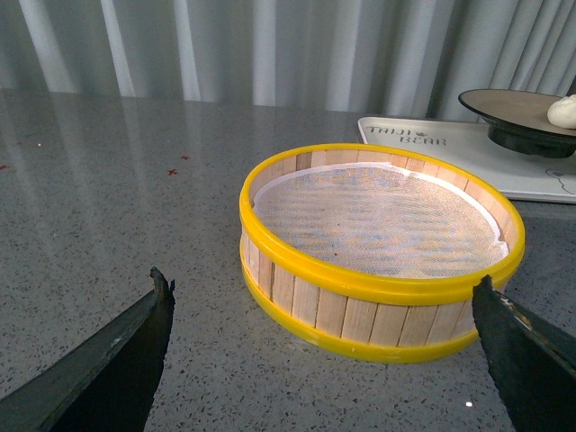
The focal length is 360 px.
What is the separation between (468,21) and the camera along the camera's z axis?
2.110ft

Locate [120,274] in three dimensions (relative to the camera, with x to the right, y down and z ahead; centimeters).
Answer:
(-13.7, 4.4, 29.2)

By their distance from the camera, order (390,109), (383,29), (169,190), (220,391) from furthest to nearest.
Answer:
(390,109), (383,29), (169,190), (220,391)

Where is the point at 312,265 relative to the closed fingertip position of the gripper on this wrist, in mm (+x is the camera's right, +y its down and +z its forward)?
(6, 5, 112)

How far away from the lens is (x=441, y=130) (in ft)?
2.188

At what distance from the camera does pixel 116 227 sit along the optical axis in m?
0.350

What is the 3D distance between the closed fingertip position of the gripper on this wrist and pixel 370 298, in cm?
11.2

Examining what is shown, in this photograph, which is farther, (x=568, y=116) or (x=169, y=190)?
(x=568, y=116)

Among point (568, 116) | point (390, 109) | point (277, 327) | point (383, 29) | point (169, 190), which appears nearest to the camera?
point (277, 327)

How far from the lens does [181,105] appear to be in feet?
2.350

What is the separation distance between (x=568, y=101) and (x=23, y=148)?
0.738 metres

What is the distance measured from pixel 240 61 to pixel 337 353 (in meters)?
0.638

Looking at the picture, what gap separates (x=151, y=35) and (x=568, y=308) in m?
0.778

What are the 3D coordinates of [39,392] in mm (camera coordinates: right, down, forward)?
(-42, 29, 61)

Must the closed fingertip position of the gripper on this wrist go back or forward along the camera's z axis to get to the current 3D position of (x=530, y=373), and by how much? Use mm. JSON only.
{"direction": "back", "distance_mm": 23}

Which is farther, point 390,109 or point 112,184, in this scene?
point 390,109

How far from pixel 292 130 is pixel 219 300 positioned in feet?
1.356

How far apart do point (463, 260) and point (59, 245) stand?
348 mm

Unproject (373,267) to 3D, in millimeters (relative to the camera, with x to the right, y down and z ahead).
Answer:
(64, 35, 271)

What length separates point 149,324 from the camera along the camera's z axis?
0.083m

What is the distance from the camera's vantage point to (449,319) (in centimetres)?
21.7

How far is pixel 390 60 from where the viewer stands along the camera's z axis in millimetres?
703

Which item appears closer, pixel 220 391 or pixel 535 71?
pixel 220 391

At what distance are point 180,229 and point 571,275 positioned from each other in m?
0.365

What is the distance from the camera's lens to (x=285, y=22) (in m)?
0.655

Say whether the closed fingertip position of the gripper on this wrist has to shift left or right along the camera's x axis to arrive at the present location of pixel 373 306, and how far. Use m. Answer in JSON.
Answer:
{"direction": "right", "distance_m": 0.041}

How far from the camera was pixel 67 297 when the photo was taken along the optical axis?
0.880 ft
